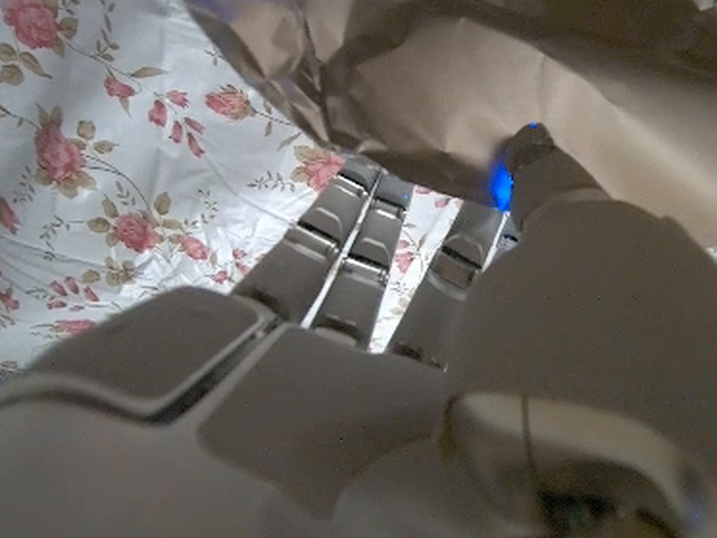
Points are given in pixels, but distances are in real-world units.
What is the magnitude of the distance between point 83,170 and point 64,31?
0.435ft

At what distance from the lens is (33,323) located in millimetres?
683

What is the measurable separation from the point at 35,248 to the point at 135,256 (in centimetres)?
10.9

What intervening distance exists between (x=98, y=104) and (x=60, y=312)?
0.30 meters

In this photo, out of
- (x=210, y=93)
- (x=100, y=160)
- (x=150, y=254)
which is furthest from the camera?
(x=150, y=254)

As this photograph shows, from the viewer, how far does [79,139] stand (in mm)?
517

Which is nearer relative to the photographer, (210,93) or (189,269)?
(210,93)

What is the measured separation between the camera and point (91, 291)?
0.64 metres

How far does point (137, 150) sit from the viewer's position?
52.4 centimetres

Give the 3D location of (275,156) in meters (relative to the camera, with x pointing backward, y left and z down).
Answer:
(-0.511, 0.088, -0.119)

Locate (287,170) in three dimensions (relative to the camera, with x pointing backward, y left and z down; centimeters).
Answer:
(-51.8, 7.6, -10.7)

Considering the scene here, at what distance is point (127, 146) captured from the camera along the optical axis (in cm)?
52.2

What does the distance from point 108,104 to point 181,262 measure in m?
0.19

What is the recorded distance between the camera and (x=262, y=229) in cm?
57.1

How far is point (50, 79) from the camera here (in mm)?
496

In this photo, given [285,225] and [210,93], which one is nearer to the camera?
[210,93]

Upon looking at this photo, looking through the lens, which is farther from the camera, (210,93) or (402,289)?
(402,289)

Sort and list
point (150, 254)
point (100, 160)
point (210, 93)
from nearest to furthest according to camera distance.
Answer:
point (210, 93)
point (100, 160)
point (150, 254)

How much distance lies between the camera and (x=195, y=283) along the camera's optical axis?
63.6cm

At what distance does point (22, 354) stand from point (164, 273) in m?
0.29

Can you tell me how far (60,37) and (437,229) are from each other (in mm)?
431

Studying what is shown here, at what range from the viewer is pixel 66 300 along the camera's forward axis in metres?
0.65

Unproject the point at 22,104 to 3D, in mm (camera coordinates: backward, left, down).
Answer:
(-520, 339, -159)
